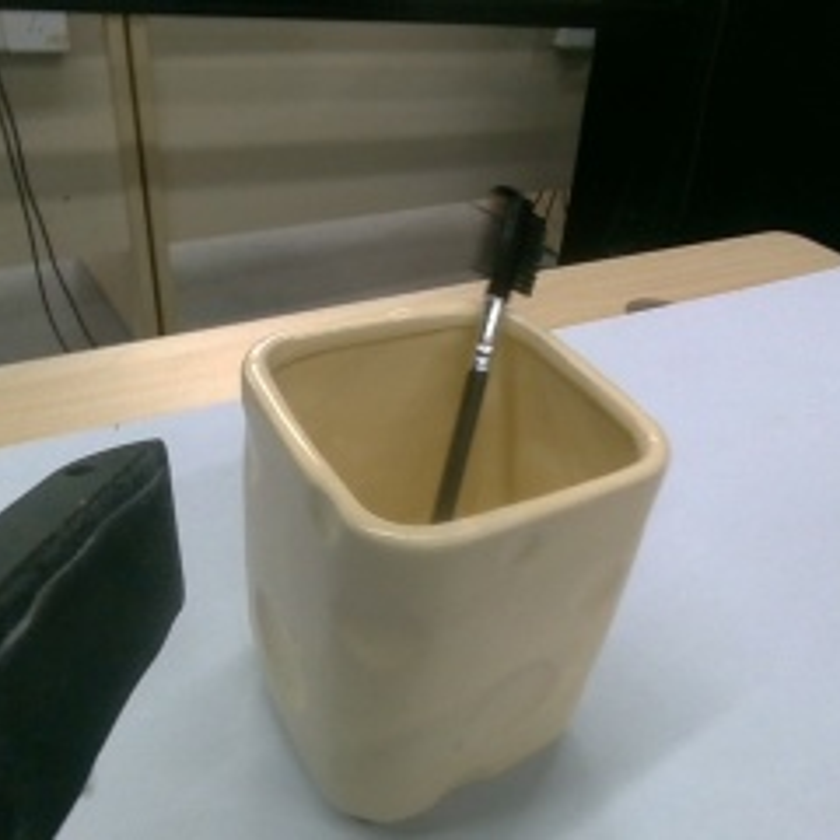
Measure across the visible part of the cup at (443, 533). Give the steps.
Actual size ≈ 13.1 cm
Endpoints: (324, 329), (561, 734)
Size in the image = √((561 - 324)² + (734 - 329)²) = 469 px
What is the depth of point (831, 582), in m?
0.297
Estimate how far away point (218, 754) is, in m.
0.212
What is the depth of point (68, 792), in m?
0.071
